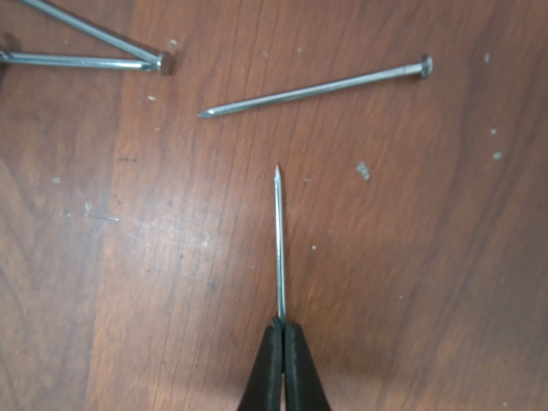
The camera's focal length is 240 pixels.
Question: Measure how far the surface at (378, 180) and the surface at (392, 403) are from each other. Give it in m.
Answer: 0.091 metres.

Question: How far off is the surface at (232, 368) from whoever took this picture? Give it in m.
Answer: 0.102 metres.

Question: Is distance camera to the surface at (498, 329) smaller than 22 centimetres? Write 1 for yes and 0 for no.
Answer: 1

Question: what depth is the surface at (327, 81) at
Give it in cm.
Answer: 8.1 centimetres.

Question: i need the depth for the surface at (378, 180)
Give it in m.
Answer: 0.086 metres.

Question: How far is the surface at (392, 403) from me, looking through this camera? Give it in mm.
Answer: 103 millimetres.

